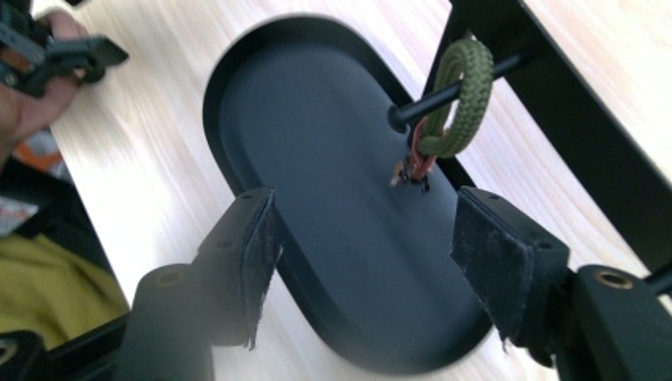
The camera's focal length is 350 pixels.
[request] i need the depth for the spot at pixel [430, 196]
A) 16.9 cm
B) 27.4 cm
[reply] B
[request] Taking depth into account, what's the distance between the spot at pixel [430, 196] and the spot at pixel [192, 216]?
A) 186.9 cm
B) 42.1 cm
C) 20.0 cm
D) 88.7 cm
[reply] C
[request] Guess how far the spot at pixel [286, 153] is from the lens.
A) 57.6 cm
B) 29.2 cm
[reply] B
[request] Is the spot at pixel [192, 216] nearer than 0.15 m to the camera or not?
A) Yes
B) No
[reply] B
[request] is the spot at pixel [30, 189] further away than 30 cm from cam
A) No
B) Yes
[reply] B
